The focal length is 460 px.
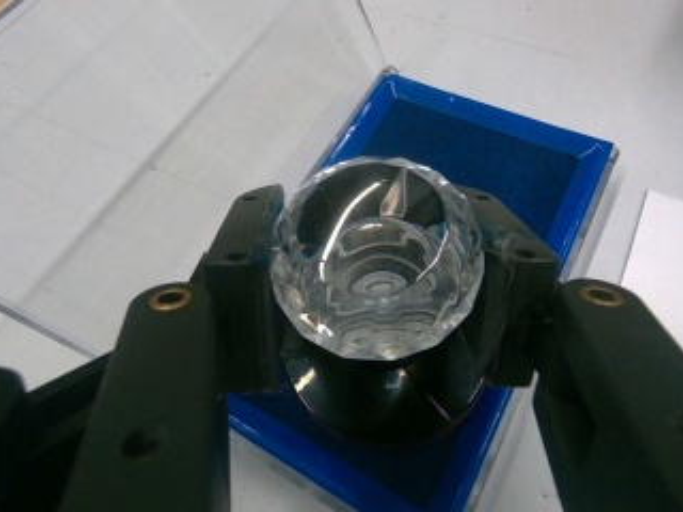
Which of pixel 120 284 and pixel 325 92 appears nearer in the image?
pixel 120 284

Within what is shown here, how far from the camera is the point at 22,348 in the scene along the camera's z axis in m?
0.157

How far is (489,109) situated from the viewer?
0.161 m

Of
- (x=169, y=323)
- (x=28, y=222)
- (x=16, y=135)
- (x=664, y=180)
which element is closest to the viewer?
(x=169, y=323)

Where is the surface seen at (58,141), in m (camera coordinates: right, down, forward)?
(-0.123, -0.050, 0.200)

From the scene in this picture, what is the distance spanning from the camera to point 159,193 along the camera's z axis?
18.1 cm

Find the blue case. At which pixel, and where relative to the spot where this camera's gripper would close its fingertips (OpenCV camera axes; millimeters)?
(515, 161), offset (53, -27, 45)

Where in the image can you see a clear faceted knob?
[378, 261]

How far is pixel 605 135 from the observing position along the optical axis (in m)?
0.171

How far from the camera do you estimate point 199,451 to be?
0.165 feet

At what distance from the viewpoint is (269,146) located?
7.34 inches

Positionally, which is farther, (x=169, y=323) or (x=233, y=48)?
(x=233, y=48)

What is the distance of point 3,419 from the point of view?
2.14 inches

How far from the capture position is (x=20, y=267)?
172 mm

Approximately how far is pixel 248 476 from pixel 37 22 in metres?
0.255

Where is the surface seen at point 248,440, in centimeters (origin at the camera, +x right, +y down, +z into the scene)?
(-2.5, 4.9, 12.2)

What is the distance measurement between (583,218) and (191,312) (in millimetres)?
120

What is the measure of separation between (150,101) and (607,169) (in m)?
0.185

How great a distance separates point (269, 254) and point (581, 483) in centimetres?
6.2
